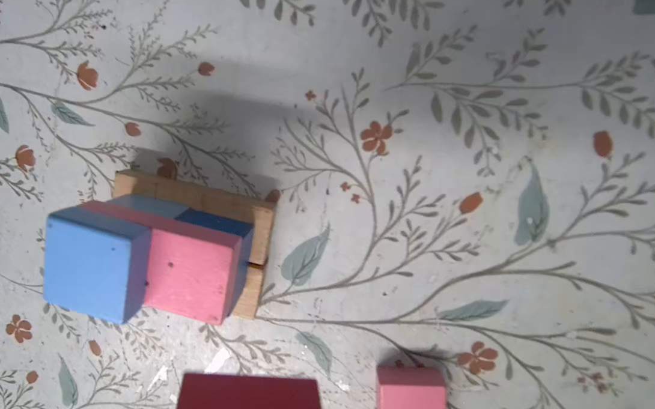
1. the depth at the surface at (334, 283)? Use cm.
Depth: 19.4 cm.
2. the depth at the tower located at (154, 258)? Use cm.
Depth: 13.0 cm.
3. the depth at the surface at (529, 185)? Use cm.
Depth: 18.7 cm.
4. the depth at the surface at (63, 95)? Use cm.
Depth: 18.0 cm.
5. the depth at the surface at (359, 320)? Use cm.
Depth: 19.7 cm.
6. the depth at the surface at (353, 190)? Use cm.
Depth: 18.7 cm.
